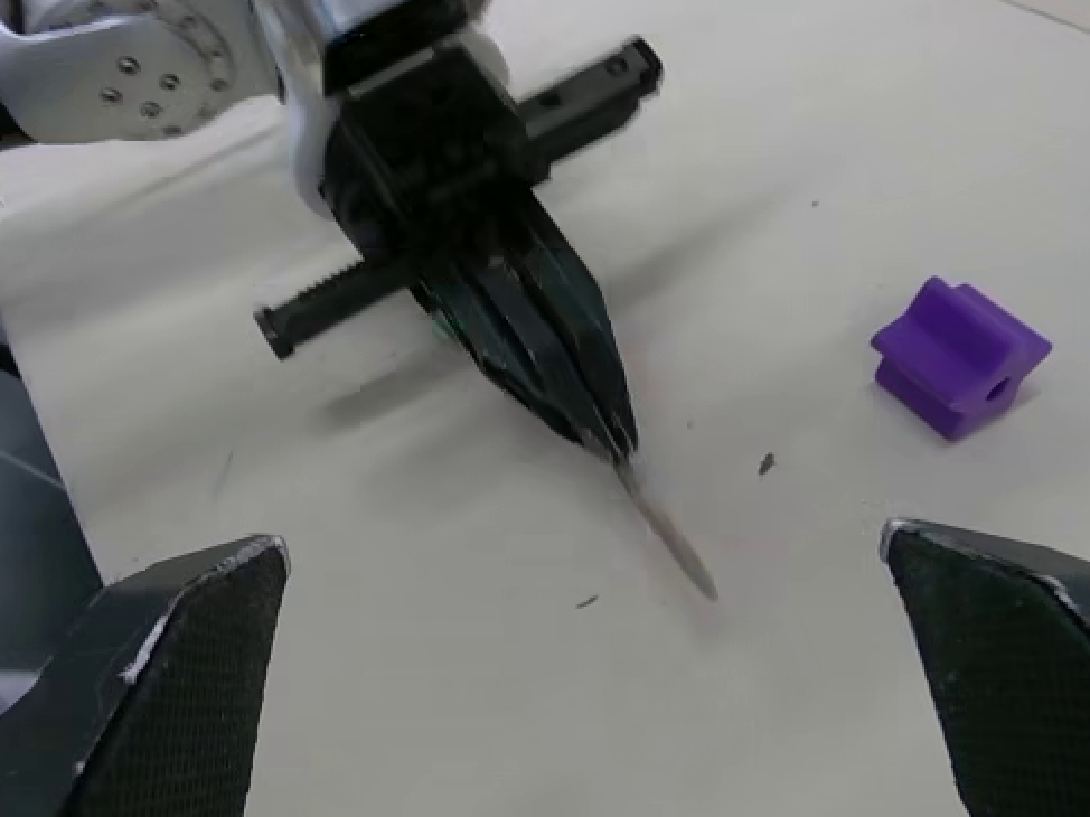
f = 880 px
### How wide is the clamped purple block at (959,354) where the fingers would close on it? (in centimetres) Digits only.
3.5

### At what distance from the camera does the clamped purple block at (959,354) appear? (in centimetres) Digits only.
22.0

